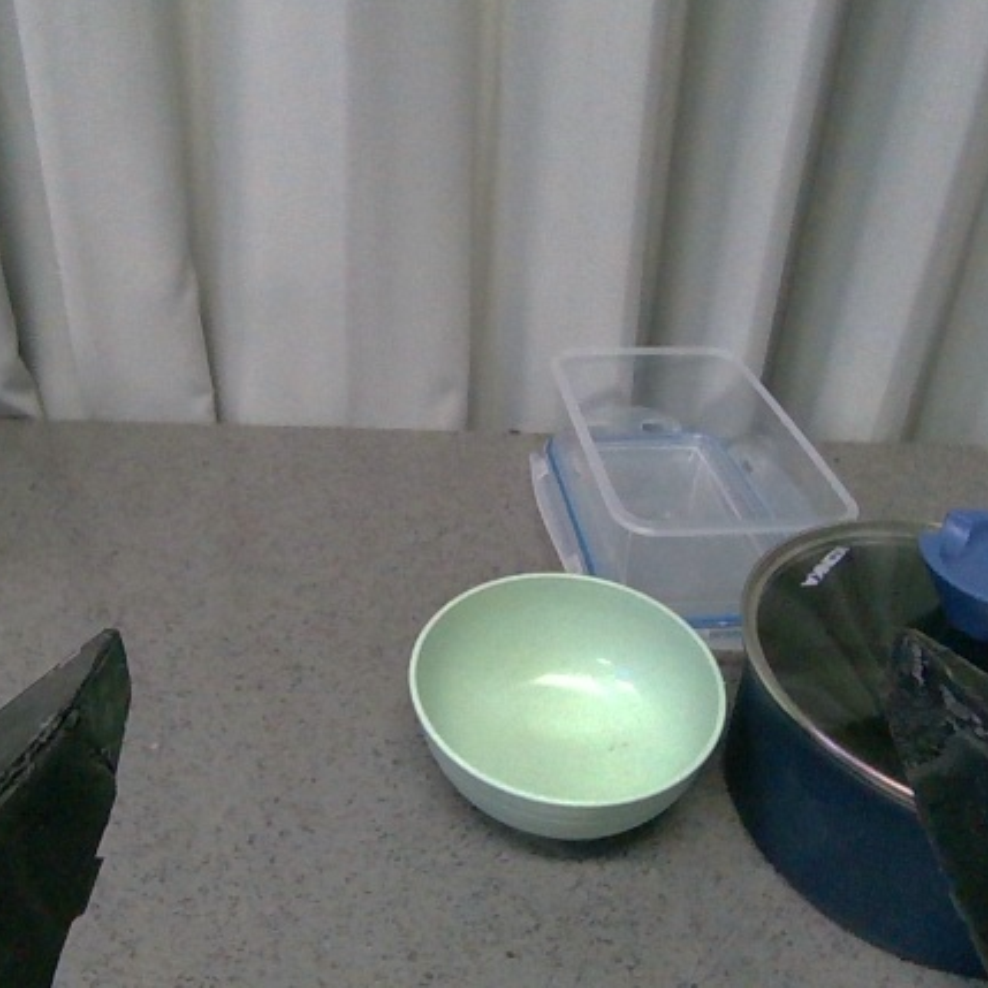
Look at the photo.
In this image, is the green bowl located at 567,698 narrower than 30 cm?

yes

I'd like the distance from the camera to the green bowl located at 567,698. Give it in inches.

Estimated at 17.3 in.

